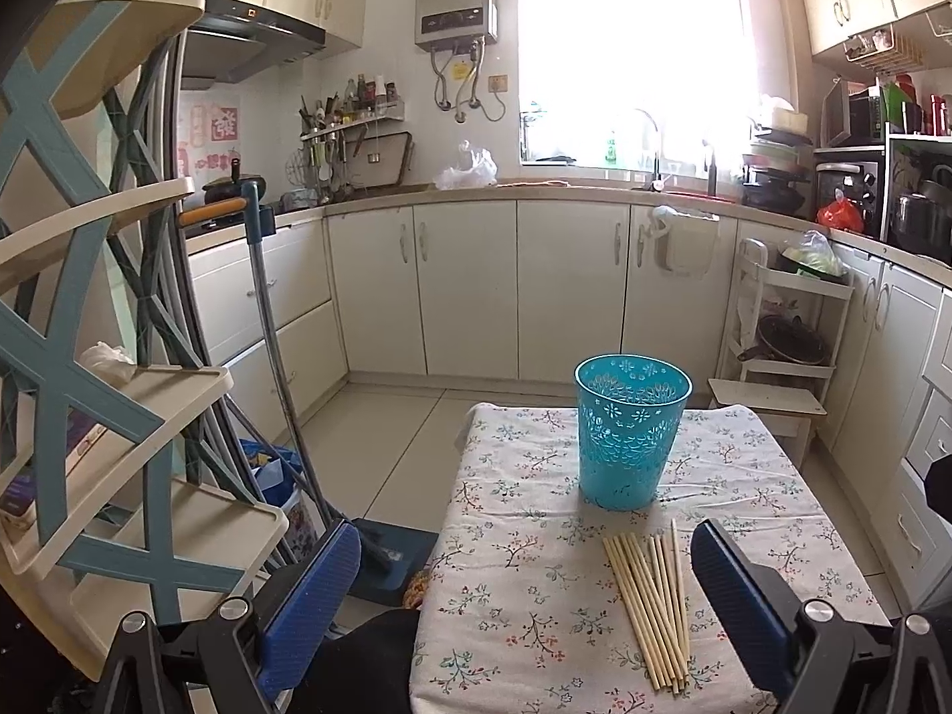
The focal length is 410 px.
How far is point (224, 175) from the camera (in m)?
1.242
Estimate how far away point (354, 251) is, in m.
1.410
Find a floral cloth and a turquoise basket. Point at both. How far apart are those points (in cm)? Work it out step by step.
Floral cloth: pixel (527, 652), depth ≈ 32.6 cm
Turquoise basket: pixel (609, 420), depth ≈ 42.8 cm
Offset across the image ≈ 22.5 cm
Depth offset = 42.8 − 32.6 = 10.2 cm
Distance = √(offset across the image² + depth offset²) = √(22.5² + 10.2²) = 24.7 cm
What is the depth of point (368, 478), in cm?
120.2
